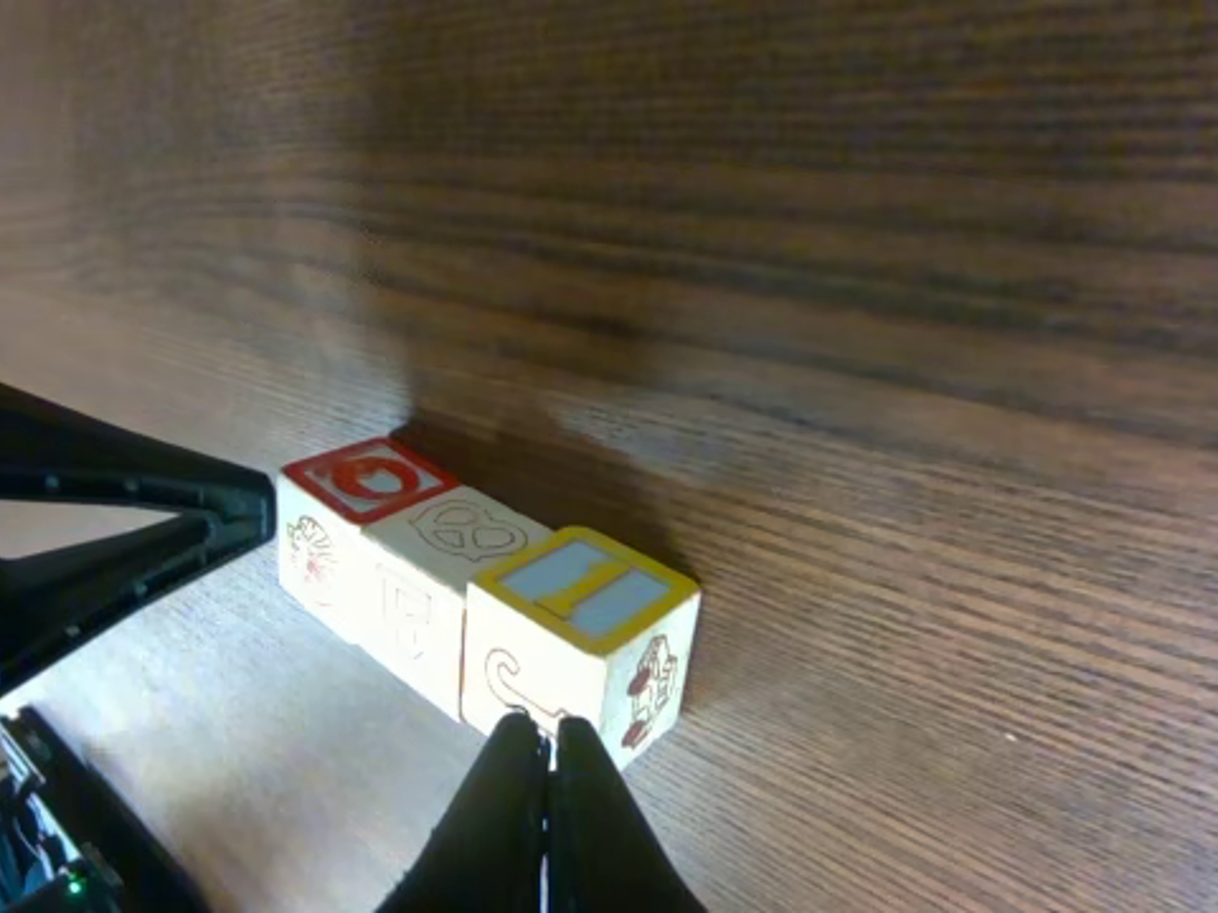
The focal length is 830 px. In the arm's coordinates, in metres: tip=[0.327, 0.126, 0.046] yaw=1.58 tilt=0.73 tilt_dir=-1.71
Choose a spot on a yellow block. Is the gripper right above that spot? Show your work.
Yellow block: pixel (587, 587)
Going straight down, the gripper lands at: (774, 583)
Gap right in the image ≈ -0.026 m
Gap up in the image ≈ -0.004 m
Image right, in the arm's axes = (cos(yaw), sin(yaw)) = (cos(1.58), sin(1.58)) = (-0.009, 1.000)
Image up, in the arm's axes = (-sin(yaw), cos(yaw)) = (-1.000, -0.009)
Move = gap right · image right + gap up · image up = -0.026 · (-0.009, 1.000) + (-0.004) · (-1.000, -0.009) = (0.004, -0.026) m
Target = tip + move = (0.327, 0.126) + (0.004, -0.026) = (0.331, 0.100) m
Length of the move = √(0.004² + (-0.026)²) = 0.026 m
Lined up (within 0.02 m)? 0.026 ≥ 0.02, so no
